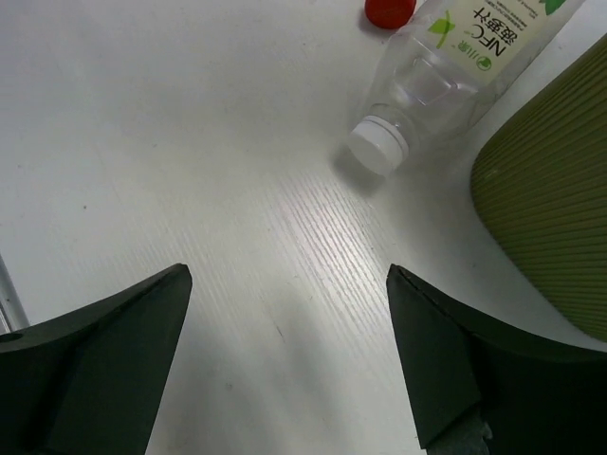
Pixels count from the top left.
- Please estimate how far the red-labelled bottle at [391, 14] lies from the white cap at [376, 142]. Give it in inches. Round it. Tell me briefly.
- ~5 inches
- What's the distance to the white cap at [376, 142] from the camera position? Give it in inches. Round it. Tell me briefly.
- 9 inches or so.
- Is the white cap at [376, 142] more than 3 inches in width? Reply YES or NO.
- NO
